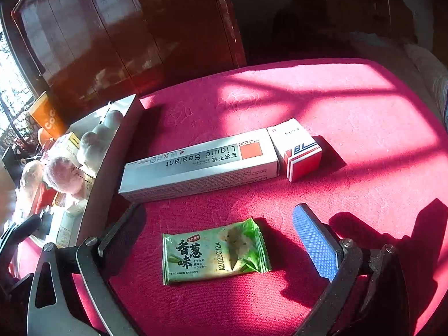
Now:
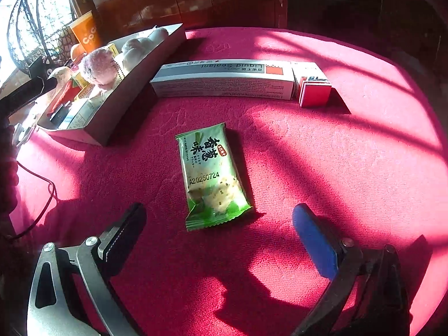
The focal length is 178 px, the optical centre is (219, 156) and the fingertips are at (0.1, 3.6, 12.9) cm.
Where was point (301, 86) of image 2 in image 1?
[288, 164]
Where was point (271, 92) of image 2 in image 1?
[253, 178]
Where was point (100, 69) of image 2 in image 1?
[64, 183]
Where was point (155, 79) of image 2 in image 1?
[123, 188]
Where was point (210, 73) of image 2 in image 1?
[178, 175]
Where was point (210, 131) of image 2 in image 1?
[199, 240]
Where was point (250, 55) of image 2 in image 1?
[217, 121]
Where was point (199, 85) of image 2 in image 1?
[171, 190]
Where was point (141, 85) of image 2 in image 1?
[112, 184]
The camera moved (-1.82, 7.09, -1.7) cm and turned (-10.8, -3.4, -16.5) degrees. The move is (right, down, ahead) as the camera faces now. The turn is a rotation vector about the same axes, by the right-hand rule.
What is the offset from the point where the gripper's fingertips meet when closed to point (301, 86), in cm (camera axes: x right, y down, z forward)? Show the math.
Same point in image 1: (288, 164)
Lens distortion: too large to triangulate
Estimated depth ≈ 16.2 cm
Right of the camera ≈ 8.7 cm
Down from the camera ≈ -7.3 cm
Offset = (right, down, depth) - fingertips = (8.7, -7.3, 16.2) - (0.1, 3.6, 12.9) = (8.6, -10.9, 3.3) cm
Between the fingers? no
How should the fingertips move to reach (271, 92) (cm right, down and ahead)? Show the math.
Same point in image 1: (253, 178)
Lens distortion: too large to triangulate
Estimated depth ≈ 18.3 cm
Right of the camera ≈ 5.8 cm
Down from the camera ≈ -7.1 cm
Offset = (right, down, depth) - fingertips = (5.8, -7.1, 18.3) - (0.1, 3.6, 12.9) = (5.7, -10.7, 5.4) cm
Between the fingers? no
